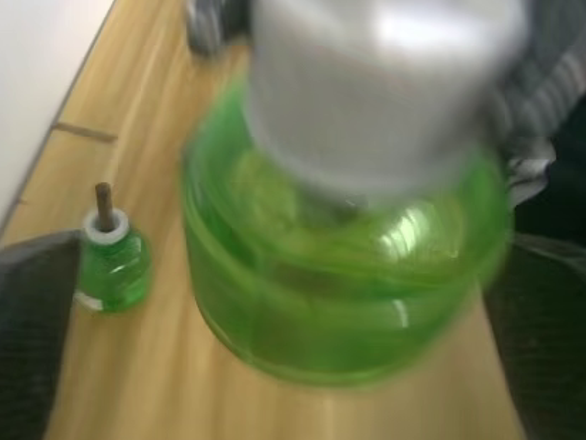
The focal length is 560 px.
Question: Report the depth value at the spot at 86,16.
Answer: 42.2cm

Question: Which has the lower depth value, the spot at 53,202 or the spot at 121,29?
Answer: the spot at 53,202

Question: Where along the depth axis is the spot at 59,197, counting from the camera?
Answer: 34.0cm

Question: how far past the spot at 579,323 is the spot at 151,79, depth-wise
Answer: 35.1cm

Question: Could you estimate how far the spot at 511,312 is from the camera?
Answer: 9.0cm

